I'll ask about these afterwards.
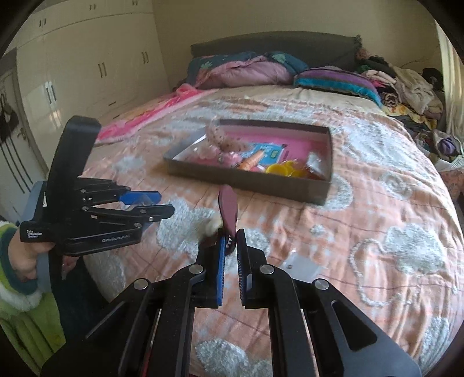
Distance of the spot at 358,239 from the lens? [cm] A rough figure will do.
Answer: 18cm.
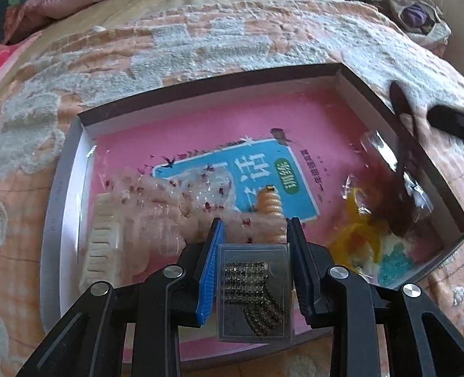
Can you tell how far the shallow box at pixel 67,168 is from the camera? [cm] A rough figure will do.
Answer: 19cm.
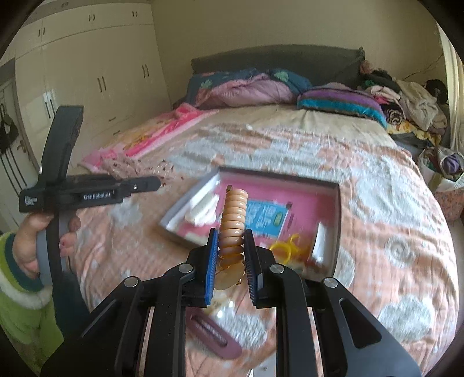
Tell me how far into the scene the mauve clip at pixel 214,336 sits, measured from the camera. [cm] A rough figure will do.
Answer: 17cm.
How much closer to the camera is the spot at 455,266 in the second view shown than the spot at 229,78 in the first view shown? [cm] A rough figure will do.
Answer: 107cm.
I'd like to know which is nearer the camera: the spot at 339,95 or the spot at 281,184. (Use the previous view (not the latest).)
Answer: The spot at 281,184.
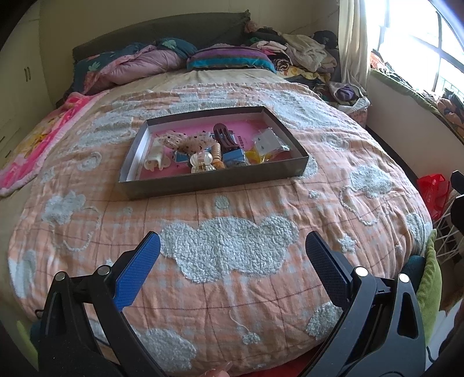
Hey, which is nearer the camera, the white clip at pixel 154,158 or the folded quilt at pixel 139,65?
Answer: The white clip.
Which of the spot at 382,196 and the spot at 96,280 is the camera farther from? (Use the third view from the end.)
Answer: The spot at 382,196.
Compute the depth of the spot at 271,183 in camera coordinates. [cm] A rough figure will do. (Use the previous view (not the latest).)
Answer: 41cm.
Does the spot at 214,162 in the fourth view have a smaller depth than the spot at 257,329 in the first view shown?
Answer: No.
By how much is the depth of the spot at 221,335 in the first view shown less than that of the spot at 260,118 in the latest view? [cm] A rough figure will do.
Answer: 30cm.
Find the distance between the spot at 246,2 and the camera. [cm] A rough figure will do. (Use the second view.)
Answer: 45cm.
